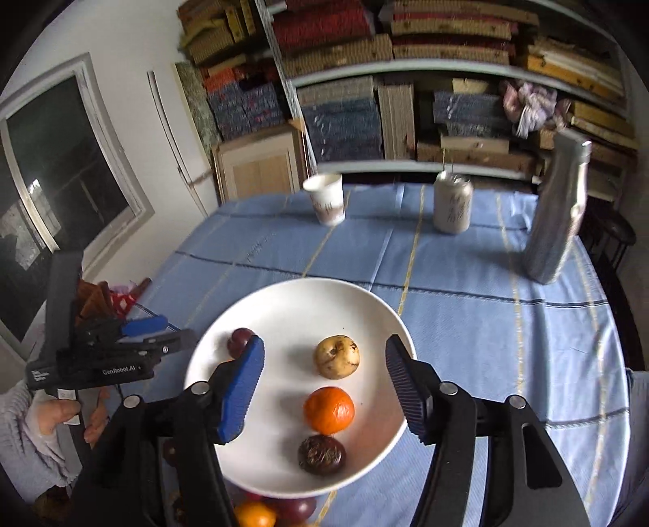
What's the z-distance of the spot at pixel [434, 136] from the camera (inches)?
Estimated at 42.1 in.

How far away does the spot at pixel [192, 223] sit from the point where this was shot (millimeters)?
Close to 1385 mm.

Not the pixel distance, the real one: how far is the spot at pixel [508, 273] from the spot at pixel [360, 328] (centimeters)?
Approximately 23.1 cm.

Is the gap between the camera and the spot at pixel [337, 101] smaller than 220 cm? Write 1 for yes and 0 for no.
1

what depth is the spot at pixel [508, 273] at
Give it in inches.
It's about 11.4 in away.

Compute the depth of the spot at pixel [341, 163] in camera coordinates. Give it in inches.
Maybe 49.8 in.

